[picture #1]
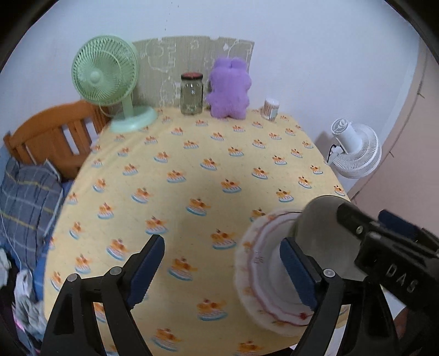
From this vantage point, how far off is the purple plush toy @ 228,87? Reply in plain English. The purple plush toy @ 228,87 has a depth from the camera of 45.8 cm.
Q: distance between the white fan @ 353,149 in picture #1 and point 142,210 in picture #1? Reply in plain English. Point 142,210 in picture #1 lies at a distance from the white fan @ 353,149 in picture #1 of about 81.5 cm.
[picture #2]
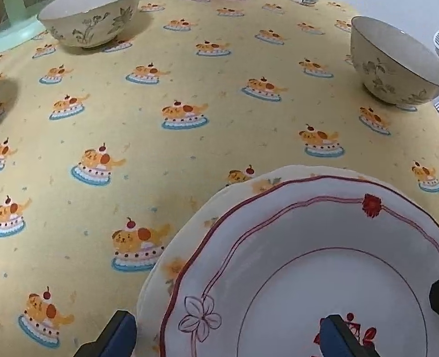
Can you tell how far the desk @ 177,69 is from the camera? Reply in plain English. The desk @ 177,69 appears at a camera distance of 27.5 cm.
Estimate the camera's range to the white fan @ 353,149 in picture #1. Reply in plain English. Measured from the camera, the white fan @ 353,149 in picture #1 is 56.0 cm away.
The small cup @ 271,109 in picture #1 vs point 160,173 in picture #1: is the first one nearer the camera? No.
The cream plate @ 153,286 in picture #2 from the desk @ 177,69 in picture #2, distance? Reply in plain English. The estimated distance from the desk @ 177,69 in picture #2 to the cream plate @ 153,286 in picture #2 is 22.5 cm.
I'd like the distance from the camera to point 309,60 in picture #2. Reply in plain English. The camera sees point 309,60 in picture #2 at a depth of 30.3 cm.
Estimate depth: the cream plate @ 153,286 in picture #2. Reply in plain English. From where the picture was taken, the cream plate @ 153,286 in picture #2 is about 11.9 cm away.
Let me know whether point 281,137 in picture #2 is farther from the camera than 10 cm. Yes.
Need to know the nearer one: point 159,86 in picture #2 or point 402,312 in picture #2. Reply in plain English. Between point 159,86 in picture #2 and point 402,312 in picture #2, the one closer to the camera is point 402,312 in picture #2.
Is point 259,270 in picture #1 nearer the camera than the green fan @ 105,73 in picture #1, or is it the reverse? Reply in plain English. In the depth comparison of point 259,270 in picture #1 and the green fan @ 105,73 in picture #1, the closer one is point 259,270 in picture #1.
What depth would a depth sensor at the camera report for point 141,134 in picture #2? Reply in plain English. The camera sees point 141,134 in picture #2 at a depth of 22.2 cm.
